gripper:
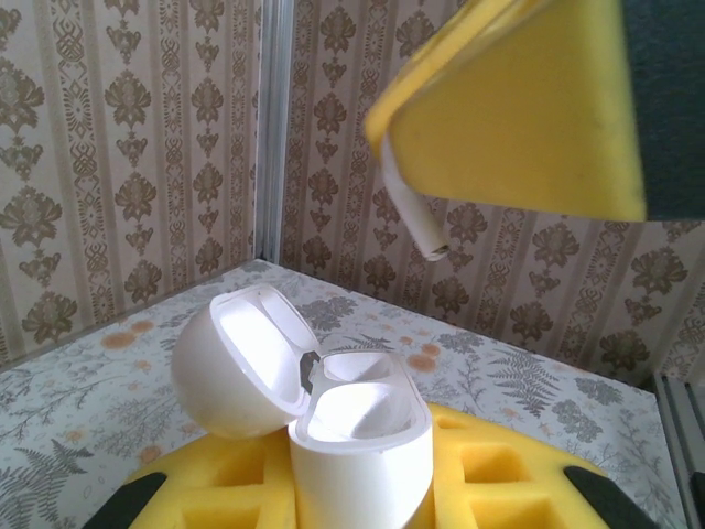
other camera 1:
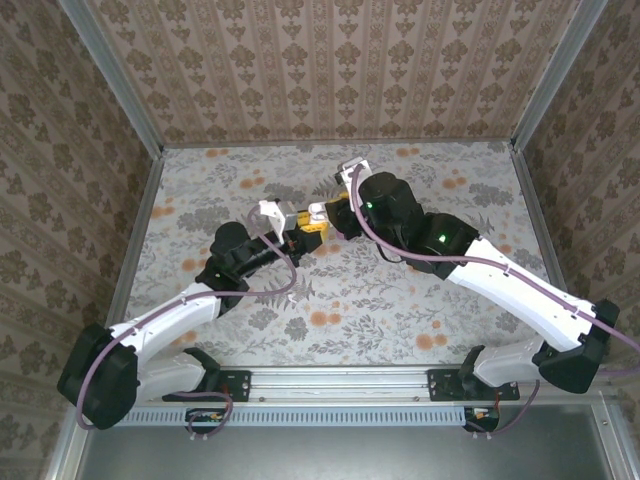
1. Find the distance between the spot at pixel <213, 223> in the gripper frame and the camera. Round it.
78 cm
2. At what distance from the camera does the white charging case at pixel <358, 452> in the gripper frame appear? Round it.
5 cm
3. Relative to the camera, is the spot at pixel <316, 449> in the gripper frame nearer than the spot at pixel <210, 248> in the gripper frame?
yes
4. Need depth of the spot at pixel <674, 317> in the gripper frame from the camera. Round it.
61 cm
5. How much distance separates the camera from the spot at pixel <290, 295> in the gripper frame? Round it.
74 cm
